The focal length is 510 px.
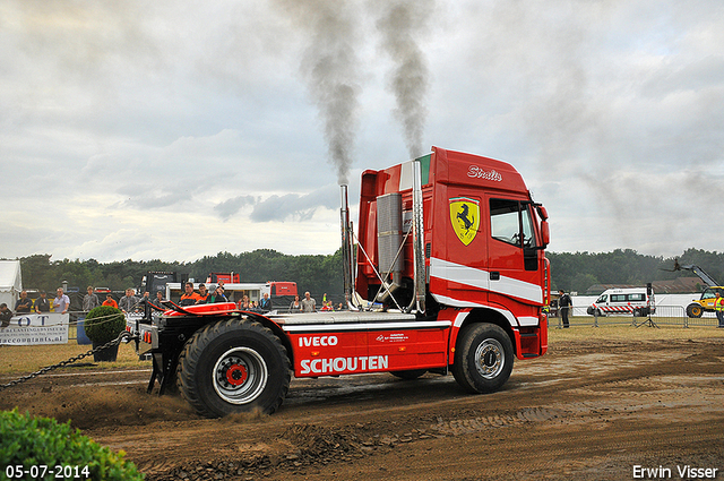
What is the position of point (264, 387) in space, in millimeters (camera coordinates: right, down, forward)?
(-1190, 1788, 6250)

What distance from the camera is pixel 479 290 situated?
8.07m

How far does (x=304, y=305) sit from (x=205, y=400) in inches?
429

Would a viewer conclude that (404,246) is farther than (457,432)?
Yes

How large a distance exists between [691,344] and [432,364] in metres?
12.4

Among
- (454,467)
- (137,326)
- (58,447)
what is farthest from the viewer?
(137,326)

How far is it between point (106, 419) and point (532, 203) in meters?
7.03

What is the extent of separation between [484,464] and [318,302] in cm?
3850

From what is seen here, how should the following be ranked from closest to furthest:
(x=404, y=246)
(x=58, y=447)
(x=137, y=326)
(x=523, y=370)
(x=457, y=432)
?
(x=58, y=447), (x=457, y=432), (x=137, y=326), (x=404, y=246), (x=523, y=370)

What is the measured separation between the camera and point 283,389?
637 cm

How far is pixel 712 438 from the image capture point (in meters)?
5.23

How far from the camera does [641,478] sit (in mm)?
4207

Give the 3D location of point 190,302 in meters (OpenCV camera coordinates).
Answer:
(-4.02, 1.46, 12.06)

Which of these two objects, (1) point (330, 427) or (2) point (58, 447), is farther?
(1) point (330, 427)

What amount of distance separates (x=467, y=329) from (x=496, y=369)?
0.78m

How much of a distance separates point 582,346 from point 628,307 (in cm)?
2640

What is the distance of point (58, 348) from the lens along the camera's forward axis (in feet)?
49.1

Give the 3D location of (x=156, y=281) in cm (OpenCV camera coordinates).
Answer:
(-1254, 249, 3141)

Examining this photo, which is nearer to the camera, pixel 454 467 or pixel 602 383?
pixel 454 467

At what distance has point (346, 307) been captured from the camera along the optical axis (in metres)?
9.76

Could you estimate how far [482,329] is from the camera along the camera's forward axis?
7.93 metres

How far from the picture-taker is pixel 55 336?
15578mm

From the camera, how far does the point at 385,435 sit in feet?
17.9
